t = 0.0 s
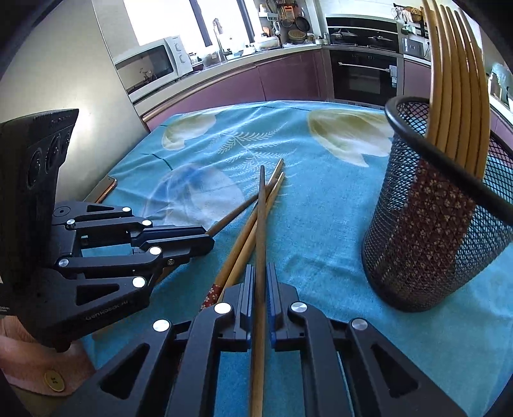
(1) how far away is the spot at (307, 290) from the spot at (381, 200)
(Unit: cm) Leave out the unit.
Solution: 7.2
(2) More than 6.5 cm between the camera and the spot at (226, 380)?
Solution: yes
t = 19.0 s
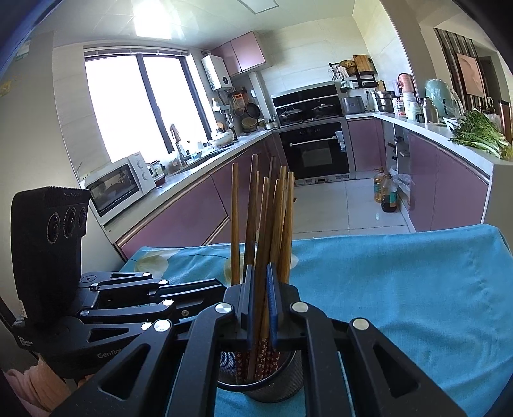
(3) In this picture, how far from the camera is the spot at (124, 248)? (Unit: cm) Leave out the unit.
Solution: 63.1
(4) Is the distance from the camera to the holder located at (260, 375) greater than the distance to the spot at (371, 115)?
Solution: no
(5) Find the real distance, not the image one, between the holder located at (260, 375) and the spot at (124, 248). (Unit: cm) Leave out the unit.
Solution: 72.9
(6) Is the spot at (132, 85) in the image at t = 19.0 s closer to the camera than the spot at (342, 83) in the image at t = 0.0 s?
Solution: yes
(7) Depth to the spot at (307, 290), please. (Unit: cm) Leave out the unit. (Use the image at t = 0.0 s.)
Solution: 11.5
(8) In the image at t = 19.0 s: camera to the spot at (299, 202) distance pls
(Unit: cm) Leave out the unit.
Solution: 209.2
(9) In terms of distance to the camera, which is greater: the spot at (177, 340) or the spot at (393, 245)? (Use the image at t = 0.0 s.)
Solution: spot at (393, 245)
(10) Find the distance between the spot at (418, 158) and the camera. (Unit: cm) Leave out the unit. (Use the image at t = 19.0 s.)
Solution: 80.6
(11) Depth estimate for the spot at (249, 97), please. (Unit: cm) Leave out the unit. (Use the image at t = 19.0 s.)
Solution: 243.0
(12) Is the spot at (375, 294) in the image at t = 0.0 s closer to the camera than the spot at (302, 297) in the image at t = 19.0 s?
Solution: yes
